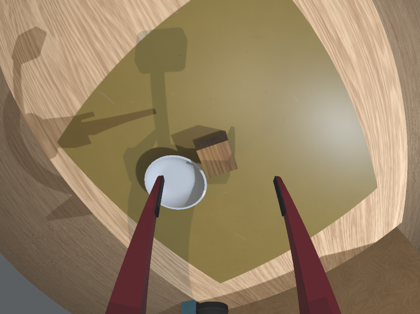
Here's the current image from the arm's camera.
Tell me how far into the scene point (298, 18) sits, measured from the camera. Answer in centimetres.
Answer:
roughly 19.7 centimetres
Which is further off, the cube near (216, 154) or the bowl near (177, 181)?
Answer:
the bowl
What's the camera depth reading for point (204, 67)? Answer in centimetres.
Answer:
roughly 22.6 centimetres
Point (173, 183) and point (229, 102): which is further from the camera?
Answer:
point (173, 183)
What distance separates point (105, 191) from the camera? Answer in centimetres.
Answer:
roughly 29.6 centimetres
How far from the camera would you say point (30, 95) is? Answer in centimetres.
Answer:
roughly 22.9 centimetres
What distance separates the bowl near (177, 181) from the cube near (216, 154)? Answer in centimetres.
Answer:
roughly 8.4 centimetres
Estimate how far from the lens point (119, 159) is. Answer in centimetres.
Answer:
roughly 27.4 centimetres
